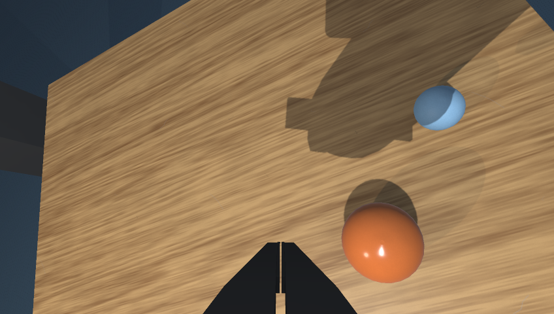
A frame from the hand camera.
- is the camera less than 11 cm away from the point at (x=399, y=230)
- Nope
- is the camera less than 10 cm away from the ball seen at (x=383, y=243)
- Nope
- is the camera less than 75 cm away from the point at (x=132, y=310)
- Yep
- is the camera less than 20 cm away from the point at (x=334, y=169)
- Nope
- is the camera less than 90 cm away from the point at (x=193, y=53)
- Yep
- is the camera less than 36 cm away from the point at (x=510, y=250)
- Yep
